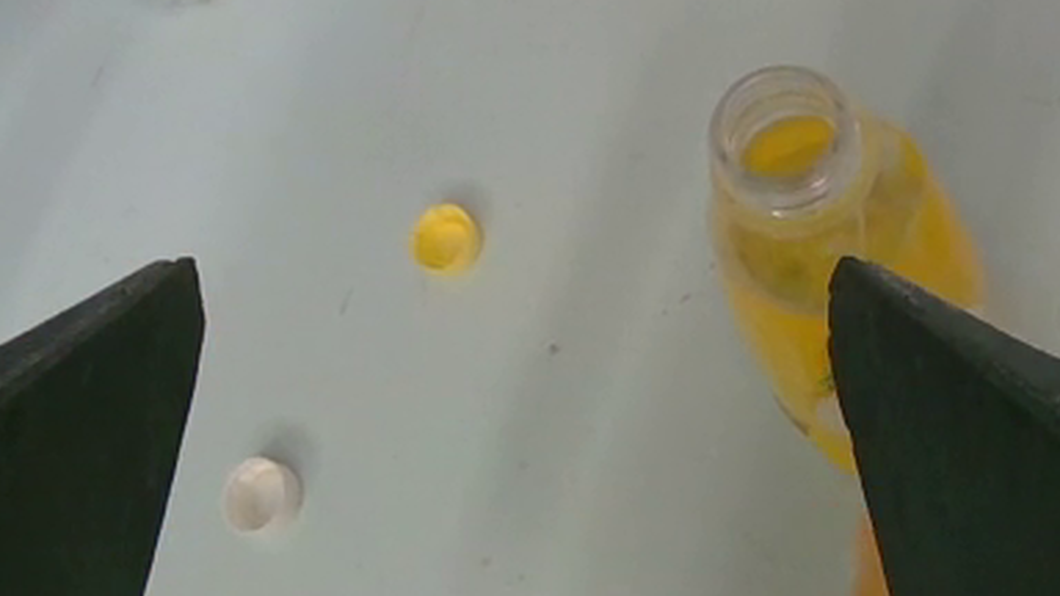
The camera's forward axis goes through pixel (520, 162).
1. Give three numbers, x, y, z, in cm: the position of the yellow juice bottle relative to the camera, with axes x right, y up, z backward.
[5.4, -0.4, -19.5]
